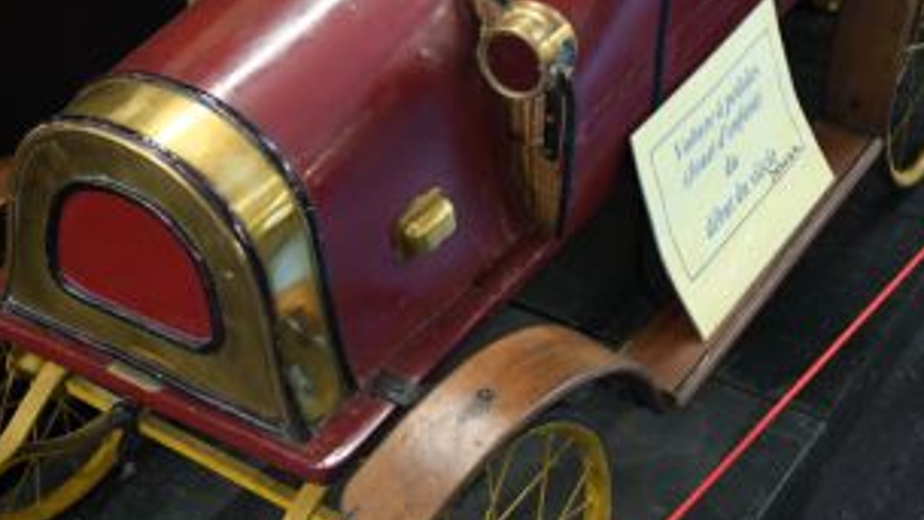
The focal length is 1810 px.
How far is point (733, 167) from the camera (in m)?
1.92
